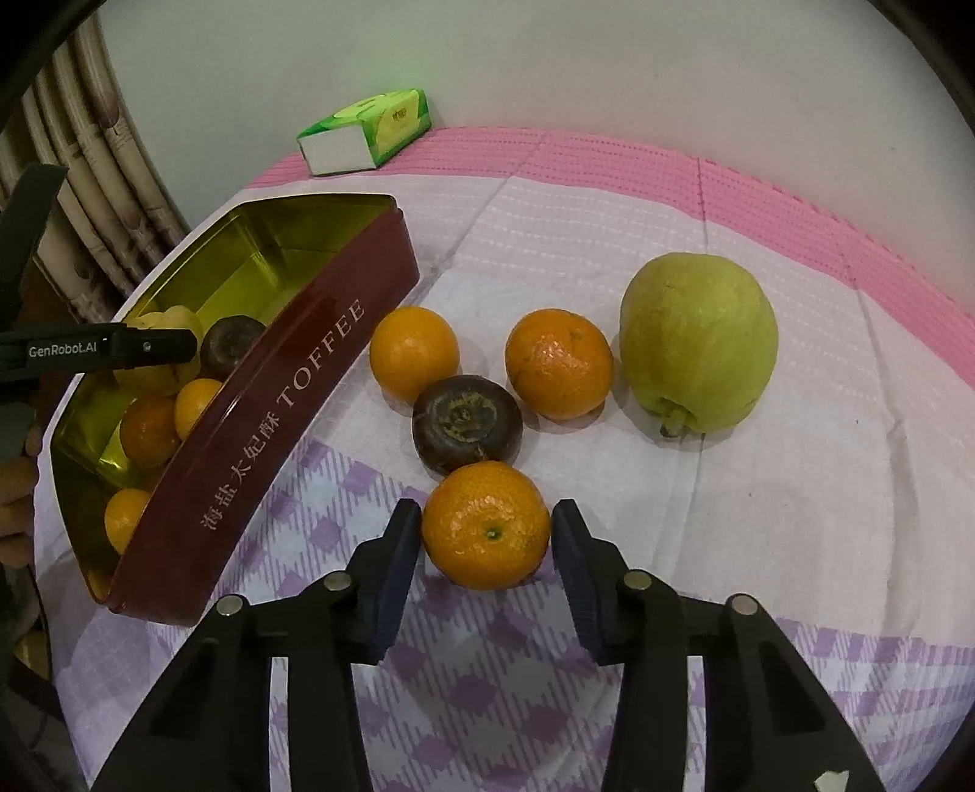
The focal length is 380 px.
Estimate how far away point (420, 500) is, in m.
0.133
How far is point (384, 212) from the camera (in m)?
0.155
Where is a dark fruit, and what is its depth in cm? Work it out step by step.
Pixel: (468, 424)
Edges: (412, 434), (520, 410)
Apparent size = √((520 − 412)² + (434 − 410)²) = 111 px
Real size ≈ 3.8 cm
Distance = focal length × real size ÷ apparent size = 380 × 3.8 ÷ 111 = 13.0 cm
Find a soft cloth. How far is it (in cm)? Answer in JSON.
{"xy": [793, 518], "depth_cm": 10.9}
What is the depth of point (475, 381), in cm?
13.2
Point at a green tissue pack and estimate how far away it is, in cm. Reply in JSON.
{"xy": [366, 131], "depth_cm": 27.4}
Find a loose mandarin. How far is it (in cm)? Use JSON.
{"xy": [486, 524], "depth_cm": 9.7}
